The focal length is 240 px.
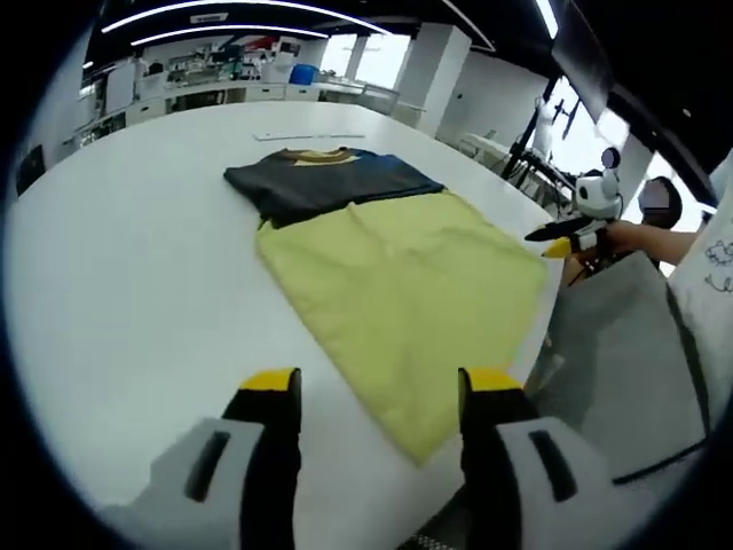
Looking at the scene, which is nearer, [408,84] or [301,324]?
[301,324]

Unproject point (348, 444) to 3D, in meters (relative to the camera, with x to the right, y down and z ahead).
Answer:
(-0.017, 0.103, 0.114)

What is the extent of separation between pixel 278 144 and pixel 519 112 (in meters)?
5.202

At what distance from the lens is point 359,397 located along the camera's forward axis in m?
0.138

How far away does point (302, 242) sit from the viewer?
220mm

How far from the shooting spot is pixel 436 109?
3866mm

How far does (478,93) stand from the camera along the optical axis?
3.818 m

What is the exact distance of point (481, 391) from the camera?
8.5 cm

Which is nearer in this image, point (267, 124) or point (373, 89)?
point (267, 124)

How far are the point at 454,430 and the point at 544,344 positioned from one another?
176mm

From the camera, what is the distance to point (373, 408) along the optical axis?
0.443 feet

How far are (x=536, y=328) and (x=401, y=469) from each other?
21.9 cm

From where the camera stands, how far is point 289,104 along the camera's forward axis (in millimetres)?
778

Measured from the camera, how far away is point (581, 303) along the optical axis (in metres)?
0.245

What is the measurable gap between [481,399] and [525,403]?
0.019 m

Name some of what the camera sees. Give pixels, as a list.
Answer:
- white table [138,264]

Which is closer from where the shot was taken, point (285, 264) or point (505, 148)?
point (285, 264)

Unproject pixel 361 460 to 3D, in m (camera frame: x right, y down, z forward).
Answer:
(-0.009, 0.112, 0.109)
